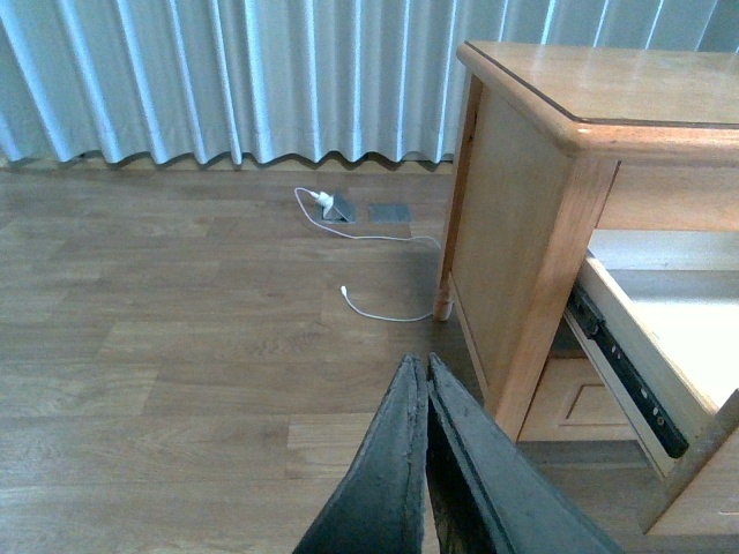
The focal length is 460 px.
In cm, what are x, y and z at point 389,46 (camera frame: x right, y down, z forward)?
(6.1, -71.3, 137.5)

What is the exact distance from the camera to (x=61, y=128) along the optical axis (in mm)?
1460

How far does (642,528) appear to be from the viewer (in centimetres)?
34.4

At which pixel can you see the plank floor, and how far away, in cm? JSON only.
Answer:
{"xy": [174, 346], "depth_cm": 88.0}

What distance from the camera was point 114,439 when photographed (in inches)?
27.85

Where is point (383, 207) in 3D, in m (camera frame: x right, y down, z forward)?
(0.044, -0.234, 1.404)

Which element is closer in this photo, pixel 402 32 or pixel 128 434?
pixel 128 434

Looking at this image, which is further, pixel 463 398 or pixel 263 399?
pixel 263 399

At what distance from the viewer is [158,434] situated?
0.718m

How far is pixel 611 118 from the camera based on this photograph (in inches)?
13.41

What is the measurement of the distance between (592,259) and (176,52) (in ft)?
4.473

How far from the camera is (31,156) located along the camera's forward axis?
1532mm

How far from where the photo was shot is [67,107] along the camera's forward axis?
1.432 m

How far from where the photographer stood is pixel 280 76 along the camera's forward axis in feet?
4.646

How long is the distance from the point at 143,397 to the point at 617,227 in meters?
0.749

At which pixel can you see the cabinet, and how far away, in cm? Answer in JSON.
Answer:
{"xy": [508, 218], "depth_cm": 52.3}

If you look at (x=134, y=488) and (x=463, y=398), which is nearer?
(x=463, y=398)

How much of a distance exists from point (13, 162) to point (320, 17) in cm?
112.1

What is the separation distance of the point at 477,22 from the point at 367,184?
0.575 metres
